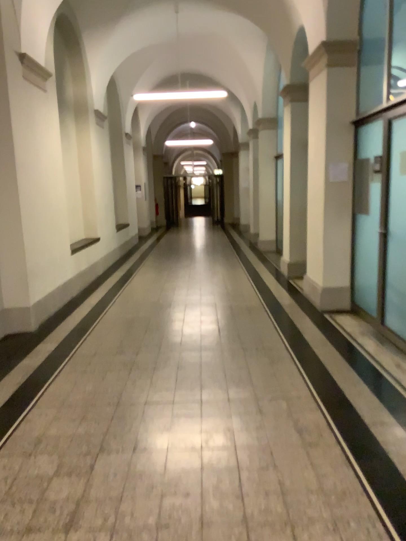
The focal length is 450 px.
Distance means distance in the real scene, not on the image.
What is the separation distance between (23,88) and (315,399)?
4307 millimetres

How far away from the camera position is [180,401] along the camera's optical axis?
316 cm

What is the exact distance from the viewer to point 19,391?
135 inches

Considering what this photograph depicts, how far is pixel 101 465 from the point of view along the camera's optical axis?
8.09 ft

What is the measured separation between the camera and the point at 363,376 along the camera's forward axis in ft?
11.4

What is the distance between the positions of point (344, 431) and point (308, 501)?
2.29ft

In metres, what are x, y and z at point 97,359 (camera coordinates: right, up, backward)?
(-0.93, -0.84, -3.97)

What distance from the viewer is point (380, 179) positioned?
14.2 ft

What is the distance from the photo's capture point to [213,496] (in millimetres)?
2184

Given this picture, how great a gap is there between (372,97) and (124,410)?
370 centimetres

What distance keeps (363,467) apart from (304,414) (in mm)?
595

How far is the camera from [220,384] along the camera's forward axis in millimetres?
3406

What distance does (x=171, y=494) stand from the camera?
7.25 feet

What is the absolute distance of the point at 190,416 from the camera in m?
2.95

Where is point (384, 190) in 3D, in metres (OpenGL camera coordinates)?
(1.76, 0.72, -4.30)

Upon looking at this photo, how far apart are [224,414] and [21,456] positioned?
1.25m

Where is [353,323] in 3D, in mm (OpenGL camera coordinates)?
(1625, -633, -4816)
